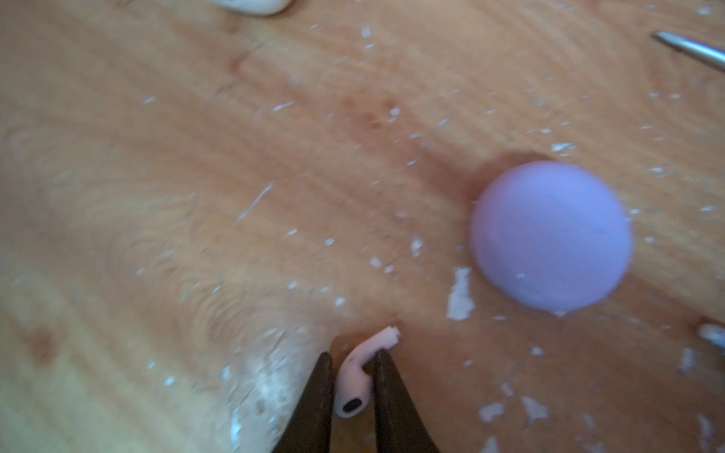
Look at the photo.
- Estimate the distance from the camera to the spot at pixel column 568, row 415. I need it in mm. Answer in a sentence.
- In camera coordinates, the spot at pixel column 568, row 415 has a depth of 92 mm.
- Along the camera's optical axis, how much farther is the spot at pixel column 354, row 49 than the loose white earbud seen at column 353, row 384 (mm)? Answer in a sentence.
- In this image, the spot at pixel column 354, row 49 is behind the loose white earbud seen at column 353, row 384 by roughly 29 mm.
- distance the loose white earbud seen at column 353, row 384 and the matte lilac domed case seen at column 551, row 235
I need it in mm. Answer in a sentence.
- A string stretched from the loose white earbud seen at column 353, row 384 to the matte lilac domed case seen at column 551, row 235 would measure 84 mm.
- Is the matte lilac domed case seen at column 551, row 235 in excess of 50 mm from the lens?
- yes
- Determine the distance from the spot at pixel column 354, row 49 to the spot at pixel column 199, row 249. I need it in mm. Answer in a sentence.
- In the real scene, the spot at pixel column 354, row 49 and the spot at pixel column 199, row 249 are separated by 112 mm, point to point.
- If I drew a straight line from the spot at pixel column 568, row 415 to the spot at pixel column 630, row 43, how long would it be (mm)? Answer in a sentence.
- The distance from the spot at pixel column 568, row 415 to the spot at pixel column 630, row 43 is 152 mm.
- How far apart are the spot at pixel column 451, row 382 and the spot at pixel column 550, row 24 in real space, point to point (mm)? Answer in a sentence.
- The spot at pixel column 550, row 24 lies at a distance from the spot at pixel column 451, row 382 of about 155 mm.
- depth from camera for the spot at pixel column 199, row 249
I need it in mm. Answer in a sentence.
- The range from the camera to the spot at pixel column 199, row 249 is 110 mm.
